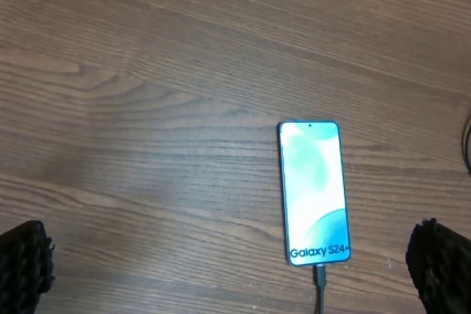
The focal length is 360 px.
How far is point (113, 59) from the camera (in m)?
0.38
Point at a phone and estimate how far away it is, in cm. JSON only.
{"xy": [309, 137], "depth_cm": 41.3}
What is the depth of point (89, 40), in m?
0.38
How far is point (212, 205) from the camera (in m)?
0.38
